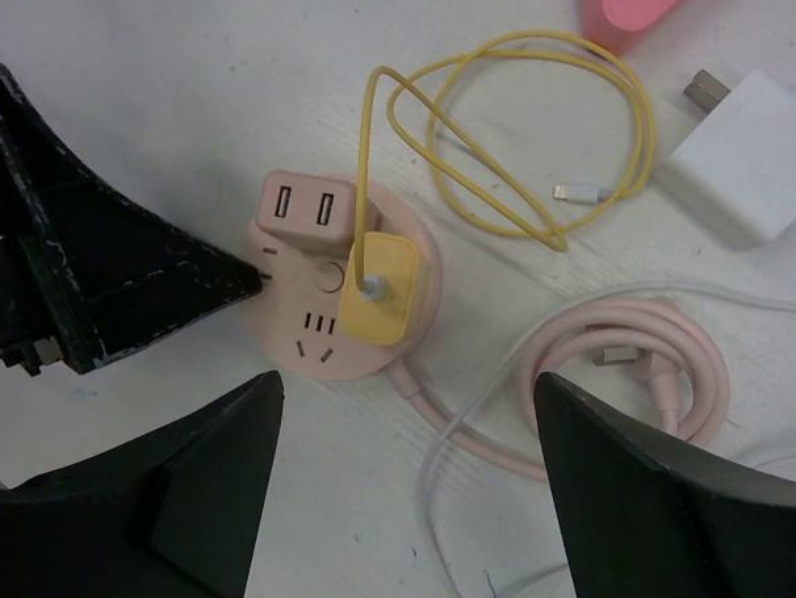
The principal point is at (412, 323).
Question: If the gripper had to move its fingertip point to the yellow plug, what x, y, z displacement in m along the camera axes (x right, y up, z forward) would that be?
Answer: (-0.009, 0.019, 0.049)

